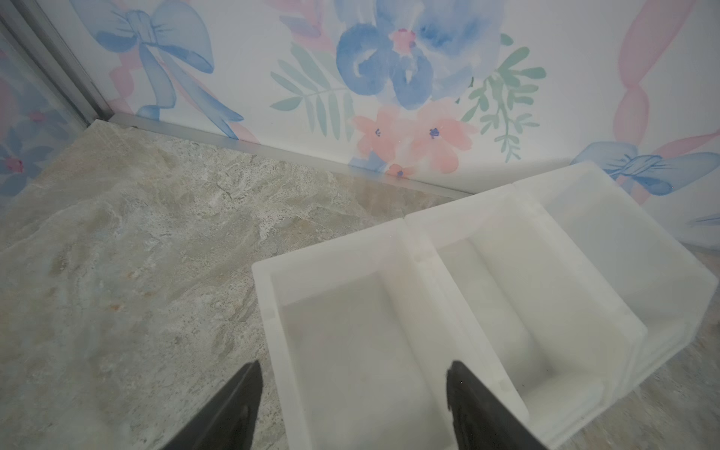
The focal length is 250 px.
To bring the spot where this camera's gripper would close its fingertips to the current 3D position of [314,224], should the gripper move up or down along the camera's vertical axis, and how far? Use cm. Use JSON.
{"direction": "up", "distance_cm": 5.3}

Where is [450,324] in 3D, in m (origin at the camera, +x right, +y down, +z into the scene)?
(0.064, 0.062, 0.171)

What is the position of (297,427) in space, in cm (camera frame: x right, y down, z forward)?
(-3.1, 10.1, 13.6)

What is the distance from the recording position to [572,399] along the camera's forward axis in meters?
0.188

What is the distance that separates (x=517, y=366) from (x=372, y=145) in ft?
0.899

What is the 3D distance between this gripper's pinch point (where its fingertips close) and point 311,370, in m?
0.139

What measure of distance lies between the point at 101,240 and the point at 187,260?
0.086m

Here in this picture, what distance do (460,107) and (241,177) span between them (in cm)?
26.4

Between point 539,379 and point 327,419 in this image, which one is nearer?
point 327,419

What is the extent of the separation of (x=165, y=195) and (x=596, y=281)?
16.47 inches

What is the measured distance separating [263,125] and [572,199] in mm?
397

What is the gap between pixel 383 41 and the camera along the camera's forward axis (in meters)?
0.245

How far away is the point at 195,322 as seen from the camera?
0.221m

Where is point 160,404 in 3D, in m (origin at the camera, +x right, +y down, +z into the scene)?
(-0.147, 0.125, 0.190)

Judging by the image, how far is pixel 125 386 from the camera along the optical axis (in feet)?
0.634

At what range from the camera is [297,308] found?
23.7cm

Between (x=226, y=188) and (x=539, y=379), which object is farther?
(x=226, y=188)

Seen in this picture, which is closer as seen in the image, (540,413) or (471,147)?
(540,413)

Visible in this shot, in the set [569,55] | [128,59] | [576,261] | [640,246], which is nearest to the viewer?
[576,261]

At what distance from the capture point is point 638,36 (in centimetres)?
21.3

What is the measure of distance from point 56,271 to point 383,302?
301mm

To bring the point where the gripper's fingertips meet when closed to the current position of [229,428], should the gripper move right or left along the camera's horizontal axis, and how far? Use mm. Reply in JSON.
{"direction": "left", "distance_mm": 35}

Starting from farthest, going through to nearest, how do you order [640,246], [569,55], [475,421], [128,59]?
[128,59] > [640,246] > [569,55] > [475,421]

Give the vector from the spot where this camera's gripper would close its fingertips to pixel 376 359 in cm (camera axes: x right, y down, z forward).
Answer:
(1.9, 5.9, 12.9)

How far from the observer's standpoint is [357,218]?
0.297m

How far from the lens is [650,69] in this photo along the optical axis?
0.750 feet

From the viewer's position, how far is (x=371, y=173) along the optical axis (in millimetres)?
340
